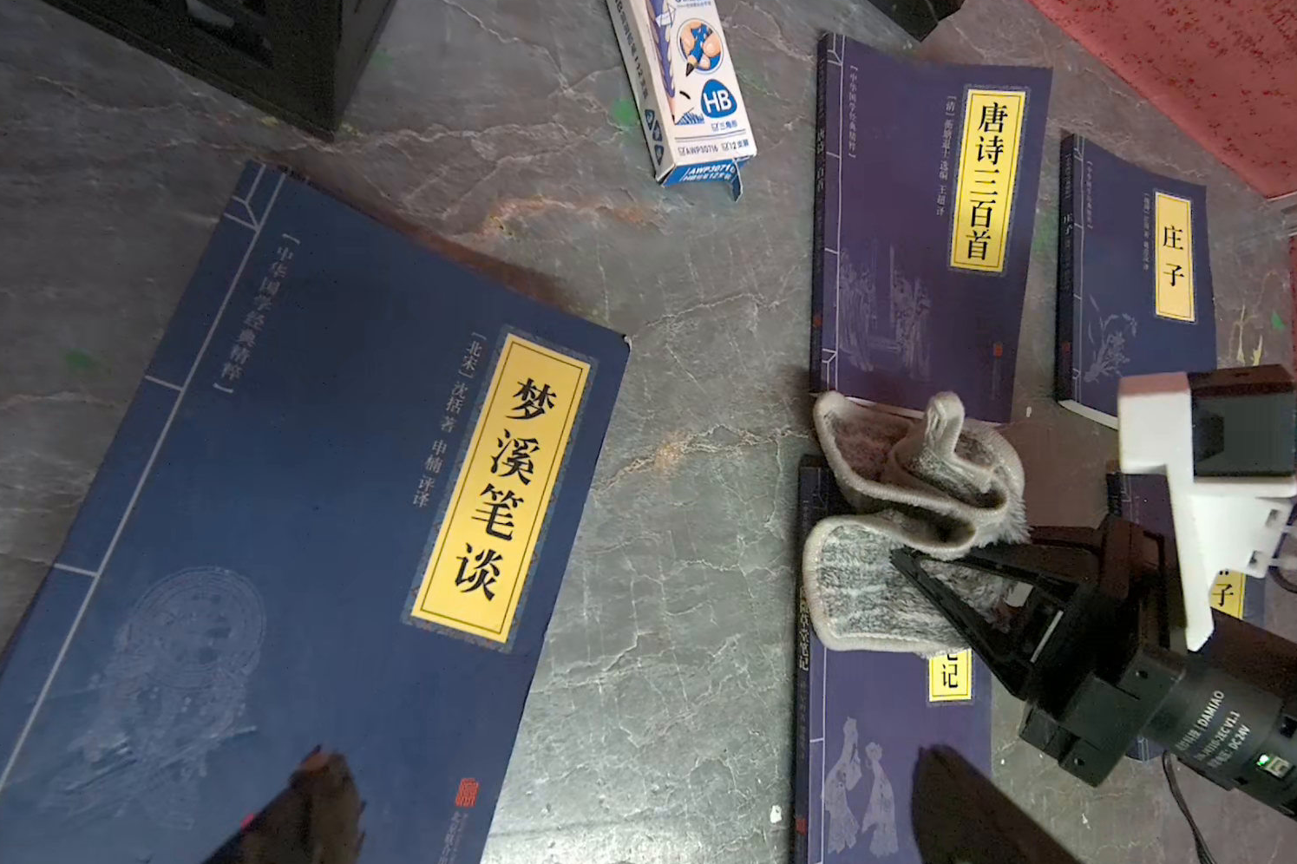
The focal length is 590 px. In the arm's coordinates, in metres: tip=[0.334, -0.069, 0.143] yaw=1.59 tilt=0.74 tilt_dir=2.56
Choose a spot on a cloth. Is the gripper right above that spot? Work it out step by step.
Cloth: at (891, 509)
Spot straight below the gripper: (490, 657)
Error right in the image ≈ 0.182 m
Error up in the image ≈ 0.045 m
Image right, in the arm's axes = (cos(yaw), sin(yaw)) = (cos(1.59), sin(1.59)) = (-0.019, 1.000)
Image up, in the arm's axes = (-sin(yaw), cos(yaw)) = (-1.000, -0.019)
Move = error right × image right + error up × image up = 0.182 × (-0.019, 1.000) + 0.045 × (-1.000, -0.019) = (-0.048, 0.181) m
Target = tip + move = (0.334, -0.069) + (-0.048, 0.181) = (0.286, 0.112) m
Distance to move = √((-0.048)² + 0.181²) = 0.187 m
Lined up (within 0.02 m)? 0.187 ≥ 0.02, so no
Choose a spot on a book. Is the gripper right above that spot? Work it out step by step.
Book: at (883, 788)
Spot straight below the gripper: (490, 657)
Error right in the image ≈ 0.199 m
Error up in the image ≈ -0.082 m
Image right, in the arm's axes = (cos(yaw), sin(yaw)) = (cos(1.59), sin(1.59)) = (-0.019, 1.000)
Image up, in the arm's axes = (-sin(yaw), cos(yaw)) = (-1.000, -0.019)
Move = error right × image right + error up × image up = 0.199 × (-0.019, 1.000) + (-0.082) × (-1.000, -0.019) = (0.078, 0.201) m
Target = tip + move = (0.334, -0.069) + (0.078, 0.201) = (0.412, 0.132) m
Distance to move = √(0.078² + 0.201²) = 0.216 m
Lined up (within 0.02 m)? 0.216 ≥ 0.02, so no
